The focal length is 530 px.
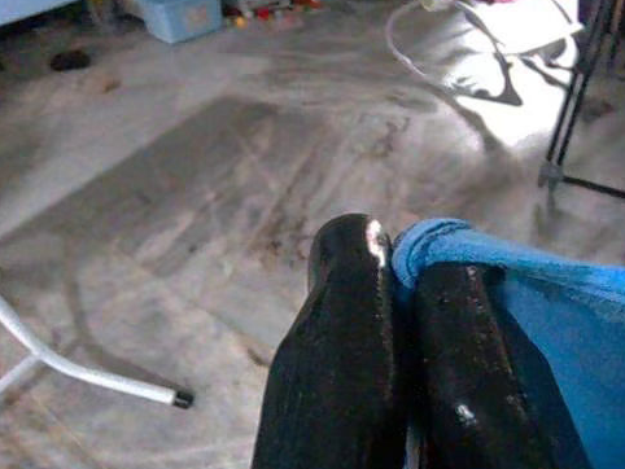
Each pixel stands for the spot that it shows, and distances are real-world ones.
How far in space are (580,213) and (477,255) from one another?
124.8 cm

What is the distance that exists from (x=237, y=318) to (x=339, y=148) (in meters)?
0.61

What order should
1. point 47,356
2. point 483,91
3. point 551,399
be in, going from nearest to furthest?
1. point 551,399
2. point 47,356
3. point 483,91

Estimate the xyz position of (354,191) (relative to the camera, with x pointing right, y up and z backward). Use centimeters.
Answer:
(10.6, 10.7, -128.3)

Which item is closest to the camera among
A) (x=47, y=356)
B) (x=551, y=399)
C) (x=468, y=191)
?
(x=551, y=399)

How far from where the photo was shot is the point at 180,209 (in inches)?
50.19

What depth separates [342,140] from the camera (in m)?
1.46

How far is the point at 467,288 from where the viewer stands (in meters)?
0.07

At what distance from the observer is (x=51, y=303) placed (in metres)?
1.07

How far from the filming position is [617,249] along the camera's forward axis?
107.6 centimetres

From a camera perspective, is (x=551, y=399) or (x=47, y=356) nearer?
(x=551, y=399)

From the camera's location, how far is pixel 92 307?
41.66 inches

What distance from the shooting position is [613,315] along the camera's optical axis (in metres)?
0.07

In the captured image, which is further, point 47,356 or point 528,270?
point 47,356

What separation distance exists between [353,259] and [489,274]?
2.0cm

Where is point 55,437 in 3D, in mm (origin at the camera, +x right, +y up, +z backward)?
(-401, -318, -870)

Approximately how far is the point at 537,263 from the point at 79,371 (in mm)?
910

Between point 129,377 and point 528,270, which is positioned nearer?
point 528,270

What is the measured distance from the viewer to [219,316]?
1020mm

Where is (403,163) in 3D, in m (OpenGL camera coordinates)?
(0.241, 0.185, -1.356)

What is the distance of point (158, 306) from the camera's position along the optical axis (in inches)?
41.39

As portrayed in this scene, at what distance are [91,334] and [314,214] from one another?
518mm

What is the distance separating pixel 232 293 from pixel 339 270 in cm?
100.4
